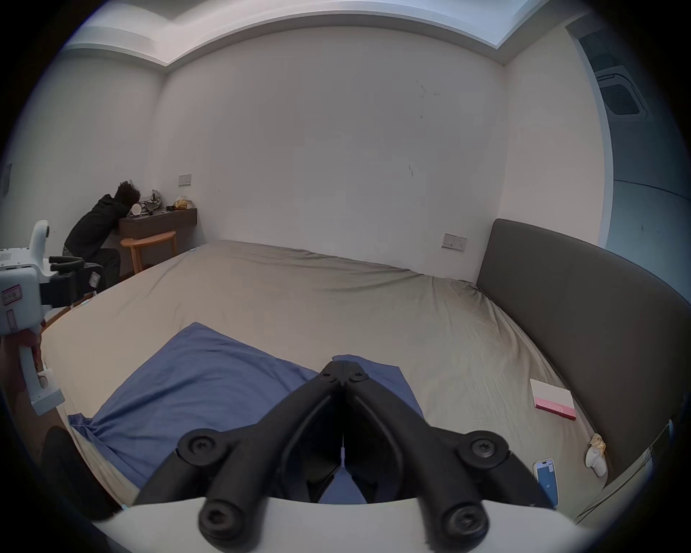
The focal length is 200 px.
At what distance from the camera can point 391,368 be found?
0.506 metres

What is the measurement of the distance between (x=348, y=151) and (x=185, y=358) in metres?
1.310

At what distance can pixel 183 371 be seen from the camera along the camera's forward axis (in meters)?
0.363

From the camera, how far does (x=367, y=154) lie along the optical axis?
1121 mm

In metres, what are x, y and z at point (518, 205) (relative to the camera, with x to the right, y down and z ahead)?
(1.053, -0.435, 0.902)

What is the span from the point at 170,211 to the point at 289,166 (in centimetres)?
101.1

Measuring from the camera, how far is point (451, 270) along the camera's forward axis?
1310 mm

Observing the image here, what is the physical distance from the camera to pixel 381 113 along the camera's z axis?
1.010 metres

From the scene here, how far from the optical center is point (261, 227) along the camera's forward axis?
135.6 cm

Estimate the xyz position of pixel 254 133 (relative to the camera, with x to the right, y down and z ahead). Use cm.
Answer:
(-64.2, -100.8, 111.5)

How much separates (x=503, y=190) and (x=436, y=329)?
1142 millimetres

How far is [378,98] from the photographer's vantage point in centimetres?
97.2

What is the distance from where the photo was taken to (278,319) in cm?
64.5

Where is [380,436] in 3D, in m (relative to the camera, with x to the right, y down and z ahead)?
(0.012, 0.056, 0.057)

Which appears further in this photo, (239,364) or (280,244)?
(280,244)

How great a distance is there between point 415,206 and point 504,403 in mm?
1144

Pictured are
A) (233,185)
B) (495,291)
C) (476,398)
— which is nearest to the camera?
(476,398)

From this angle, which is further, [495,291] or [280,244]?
[280,244]

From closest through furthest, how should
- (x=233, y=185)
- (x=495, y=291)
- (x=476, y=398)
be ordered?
(x=476, y=398), (x=495, y=291), (x=233, y=185)

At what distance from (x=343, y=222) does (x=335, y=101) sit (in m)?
0.832

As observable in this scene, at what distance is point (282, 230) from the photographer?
1.348 meters

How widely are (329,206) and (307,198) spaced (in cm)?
15.5

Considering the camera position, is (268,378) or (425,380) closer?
(268,378)
